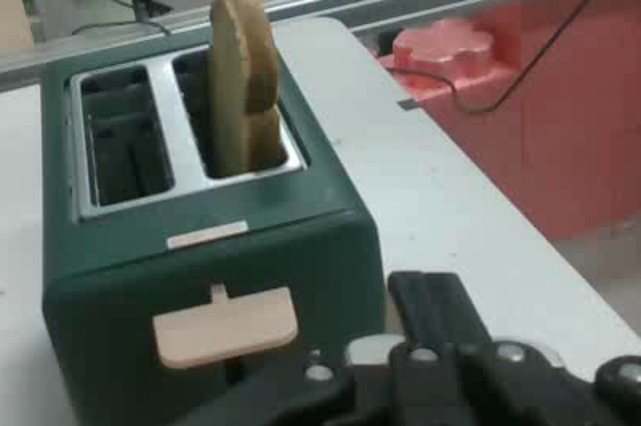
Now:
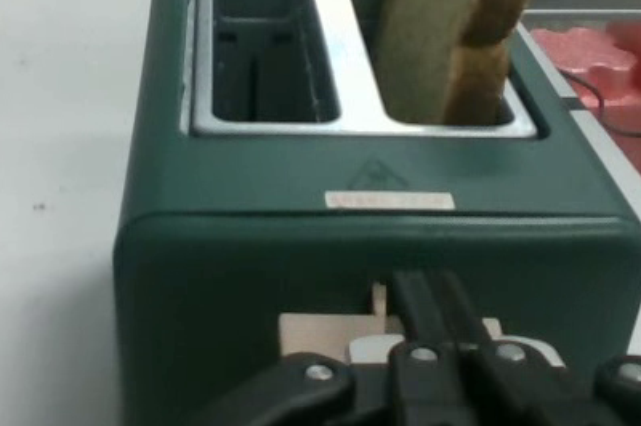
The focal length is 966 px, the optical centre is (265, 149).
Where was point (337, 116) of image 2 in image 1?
[173, 184]
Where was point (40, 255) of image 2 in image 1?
[7, 330]
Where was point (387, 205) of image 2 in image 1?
[206, 237]
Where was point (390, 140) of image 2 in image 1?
[207, 193]
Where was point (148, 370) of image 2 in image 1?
[83, 380]
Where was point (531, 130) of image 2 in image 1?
[300, 163]
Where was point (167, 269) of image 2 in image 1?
[77, 312]
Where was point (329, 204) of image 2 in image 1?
[170, 246]
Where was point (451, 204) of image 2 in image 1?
[245, 227]
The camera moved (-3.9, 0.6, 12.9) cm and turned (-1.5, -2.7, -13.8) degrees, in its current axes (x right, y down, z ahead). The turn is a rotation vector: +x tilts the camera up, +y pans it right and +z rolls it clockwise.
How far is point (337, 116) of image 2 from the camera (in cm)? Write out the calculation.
Match in image 1: (173, 184)
Lens distortion: small
Corrected for the turn = (173, 184) rotated by (1.5, 2.7, 13.8) degrees = (216, 141)
Parallax in x = 216 - 337 = -121 px
Pixels from centre = 216 - 265 = -49 px
Depth = (focal length * move right - pixels from centre * move ahead) / parallax = (966 * (-3.9) - (-49) * 12.9) / (-121) = (-3767.4 - (-632.1)) / (-121) = -3135.3 / (-121) = 25.9 cm
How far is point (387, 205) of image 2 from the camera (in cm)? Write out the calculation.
Match in image 1: (206, 237)
Lens distortion: small
Corrected for the turn = (206, 237) rotated by (1.5, 2.7, 13.8) degrees = (235, 201)
Parallax in x = 235 - 387 = -152 px
Pixels from centre = 235 - 265 = -30 px
Depth = (focal length * move right - pixels from centre * move ahead) / parallax = (966 * (-3.9) - (-30) * 12.9) / (-152) = (-3767.4 - (-387)) / (-152) = -3380.4 / (-152) = 22.2 cm
